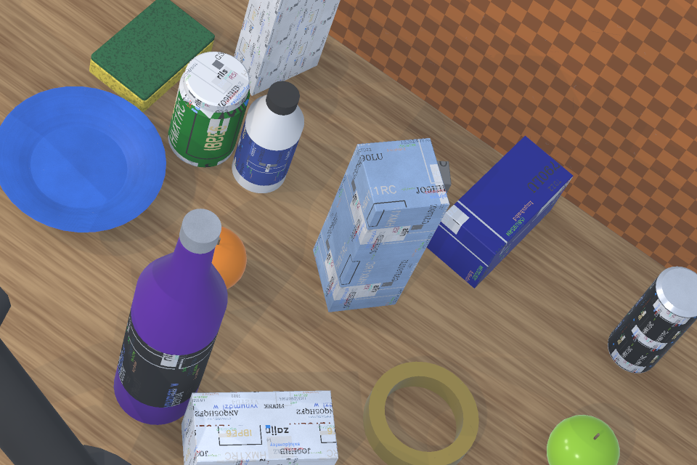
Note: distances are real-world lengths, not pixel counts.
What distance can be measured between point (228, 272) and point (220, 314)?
7.34 inches

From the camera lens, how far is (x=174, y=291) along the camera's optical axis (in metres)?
1.267

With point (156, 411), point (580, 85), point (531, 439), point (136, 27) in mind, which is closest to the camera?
point (156, 411)

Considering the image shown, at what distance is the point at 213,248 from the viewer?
1231mm

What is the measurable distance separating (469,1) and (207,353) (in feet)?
2.753

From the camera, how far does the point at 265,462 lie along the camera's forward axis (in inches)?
54.51

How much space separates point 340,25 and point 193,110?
0.743 m

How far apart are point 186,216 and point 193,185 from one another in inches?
14.59

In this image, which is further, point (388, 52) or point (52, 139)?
point (388, 52)

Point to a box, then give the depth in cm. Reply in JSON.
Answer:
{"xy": [260, 429], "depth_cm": 139.2}

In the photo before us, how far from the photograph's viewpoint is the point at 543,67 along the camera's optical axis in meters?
2.049

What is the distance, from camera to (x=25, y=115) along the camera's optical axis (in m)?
1.560

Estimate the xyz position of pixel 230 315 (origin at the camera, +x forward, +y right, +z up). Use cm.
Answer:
(152.2, -11.2, -7.9)

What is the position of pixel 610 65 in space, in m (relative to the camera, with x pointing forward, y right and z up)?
(1.977, 0.324, 0.206)

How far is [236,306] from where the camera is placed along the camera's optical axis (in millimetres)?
1527

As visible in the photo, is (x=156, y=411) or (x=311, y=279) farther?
(x=311, y=279)

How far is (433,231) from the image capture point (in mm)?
1441

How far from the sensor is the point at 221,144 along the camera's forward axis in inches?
61.39
